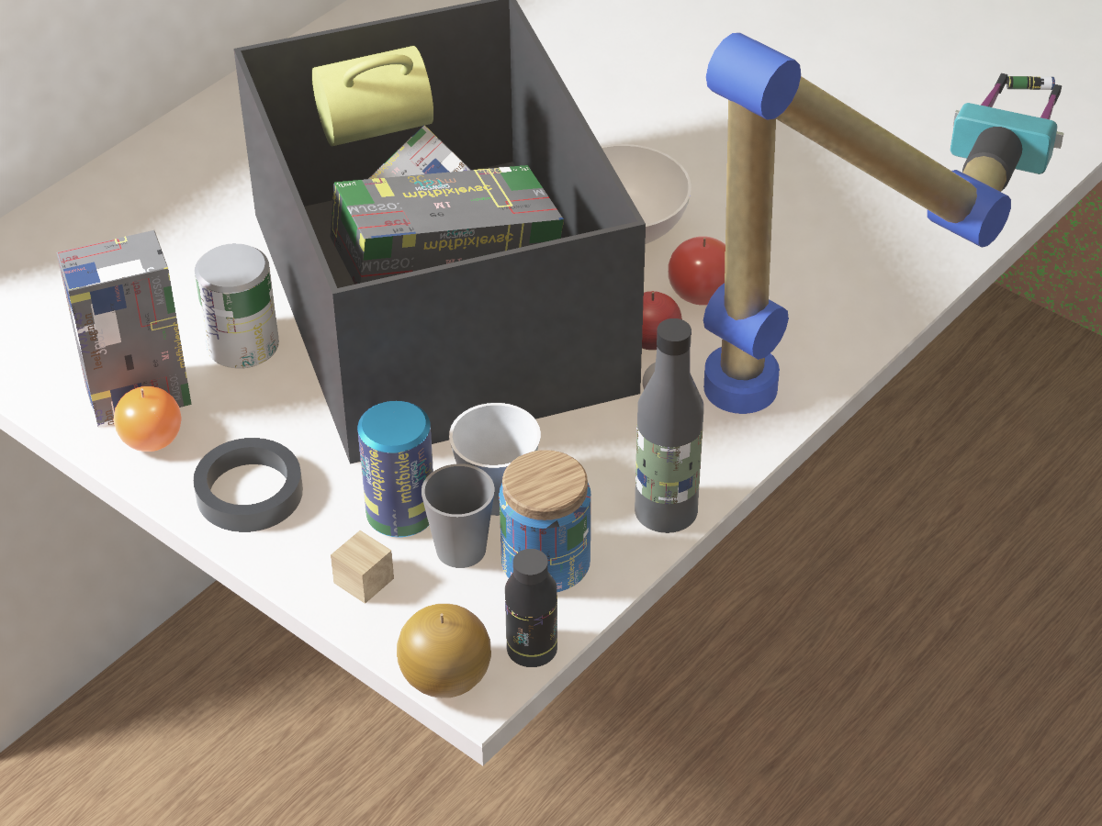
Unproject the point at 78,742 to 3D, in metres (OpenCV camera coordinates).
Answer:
(-0.616, 0.429, 2.843)

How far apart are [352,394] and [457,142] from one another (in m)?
0.455

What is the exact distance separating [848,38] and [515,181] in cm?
63.9

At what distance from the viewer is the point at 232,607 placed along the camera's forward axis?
3005 millimetres

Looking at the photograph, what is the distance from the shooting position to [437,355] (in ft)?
6.734

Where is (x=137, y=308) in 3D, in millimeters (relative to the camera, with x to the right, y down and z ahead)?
(-392, -99, 2066)

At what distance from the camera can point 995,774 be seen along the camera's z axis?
279.8 cm

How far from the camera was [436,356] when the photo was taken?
2.053 metres

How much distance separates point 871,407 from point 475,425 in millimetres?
1334

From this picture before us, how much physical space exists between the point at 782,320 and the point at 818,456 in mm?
1121

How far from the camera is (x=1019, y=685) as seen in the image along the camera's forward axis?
290.0 cm

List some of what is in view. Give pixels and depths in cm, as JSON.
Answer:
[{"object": "box", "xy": [124, 320], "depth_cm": 207.0}, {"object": "battery", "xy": [1030, 83], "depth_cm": 235.4}]

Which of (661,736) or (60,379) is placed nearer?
(60,379)

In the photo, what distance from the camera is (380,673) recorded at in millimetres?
1929

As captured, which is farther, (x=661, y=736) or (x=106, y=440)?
(x=661, y=736)

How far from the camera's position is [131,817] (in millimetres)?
2759

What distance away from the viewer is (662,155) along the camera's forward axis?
2366mm

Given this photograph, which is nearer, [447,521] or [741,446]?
[447,521]
